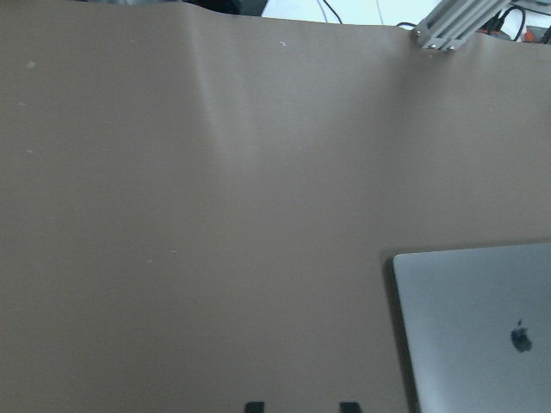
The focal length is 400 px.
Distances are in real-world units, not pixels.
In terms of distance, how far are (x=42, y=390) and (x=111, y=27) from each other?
355mm

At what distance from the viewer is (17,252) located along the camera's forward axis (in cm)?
34.8

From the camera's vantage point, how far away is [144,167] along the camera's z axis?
39.9 centimetres

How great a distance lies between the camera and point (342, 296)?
1.413 ft

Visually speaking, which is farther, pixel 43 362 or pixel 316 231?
pixel 316 231

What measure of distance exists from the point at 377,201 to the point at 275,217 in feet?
0.422

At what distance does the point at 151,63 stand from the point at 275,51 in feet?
0.483

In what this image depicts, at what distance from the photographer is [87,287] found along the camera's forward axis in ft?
1.175

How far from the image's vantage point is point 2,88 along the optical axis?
0.375 m

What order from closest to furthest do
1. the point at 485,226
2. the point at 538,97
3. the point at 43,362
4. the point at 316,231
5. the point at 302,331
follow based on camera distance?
the point at 43,362, the point at 302,331, the point at 316,231, the point at 485,226, the point at 538,97

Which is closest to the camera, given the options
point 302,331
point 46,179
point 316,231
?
point 46,179

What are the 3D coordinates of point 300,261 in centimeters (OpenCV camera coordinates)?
(2.6, 5.6, 42.6)

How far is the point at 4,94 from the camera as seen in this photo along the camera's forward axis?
0.374m

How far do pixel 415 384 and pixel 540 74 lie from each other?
51.5cm

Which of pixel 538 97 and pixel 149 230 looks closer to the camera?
pixel 149 230

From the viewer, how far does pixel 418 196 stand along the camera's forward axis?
493 millimetres

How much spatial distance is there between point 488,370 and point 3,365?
1.587 feet

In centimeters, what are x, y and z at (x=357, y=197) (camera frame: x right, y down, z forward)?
(9.5, -1.3, 46.6)

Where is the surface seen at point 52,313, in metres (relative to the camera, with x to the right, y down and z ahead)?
(-0.193, 0.090, 0.345)

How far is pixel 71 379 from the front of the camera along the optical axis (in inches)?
13.29

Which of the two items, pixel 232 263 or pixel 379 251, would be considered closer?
pixel 232 263

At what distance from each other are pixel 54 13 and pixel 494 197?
562 millimetres

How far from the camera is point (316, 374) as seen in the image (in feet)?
1.318
